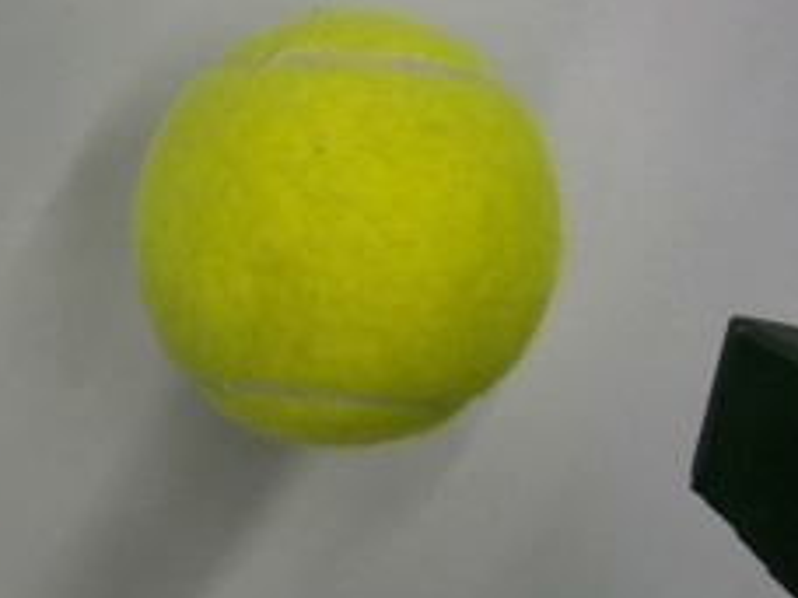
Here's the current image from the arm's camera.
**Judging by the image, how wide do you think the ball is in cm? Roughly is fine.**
Probably around 6 centimeters.

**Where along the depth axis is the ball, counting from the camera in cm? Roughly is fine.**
Depth: 9 centimeters.

